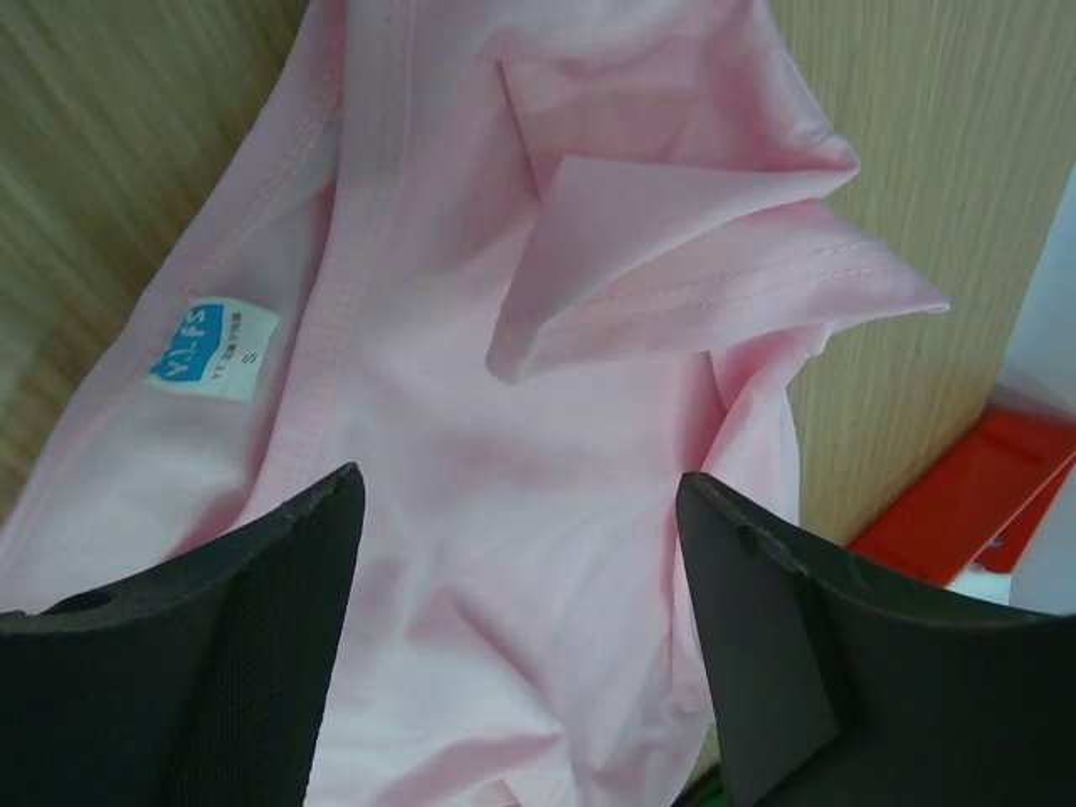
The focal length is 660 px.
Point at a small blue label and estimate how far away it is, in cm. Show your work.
Pixel: (185, 362)
Endpoints: (172, 381), (221, 304)
Size in the image = √((221 − 172)² + (381 − 304)²) = 91 px
Physical size ≈ 2.1 cm
Depth = focal length × physical size / size in the image = 660 × 2.1 / 91 = 15.2 cm
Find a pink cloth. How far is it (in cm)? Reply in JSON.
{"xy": [535, 236], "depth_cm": 16.7}
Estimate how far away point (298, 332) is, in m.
0.17
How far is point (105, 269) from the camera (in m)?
0.14
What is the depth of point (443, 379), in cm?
20.9
